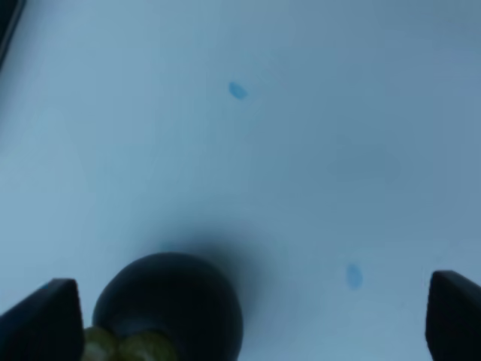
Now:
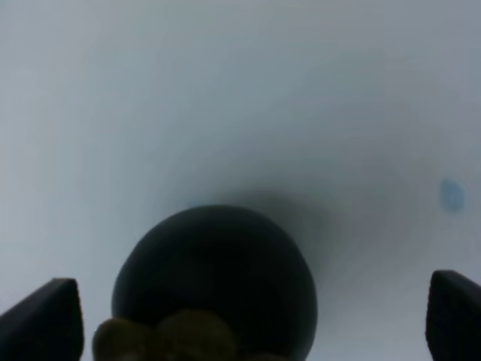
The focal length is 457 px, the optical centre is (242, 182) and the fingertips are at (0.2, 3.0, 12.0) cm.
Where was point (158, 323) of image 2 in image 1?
[125, 338]
